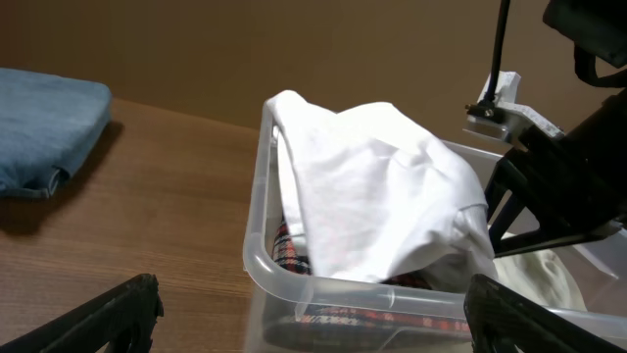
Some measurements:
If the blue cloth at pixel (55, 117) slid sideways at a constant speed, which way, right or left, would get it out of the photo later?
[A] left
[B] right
B
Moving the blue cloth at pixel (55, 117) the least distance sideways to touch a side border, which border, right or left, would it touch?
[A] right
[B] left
B
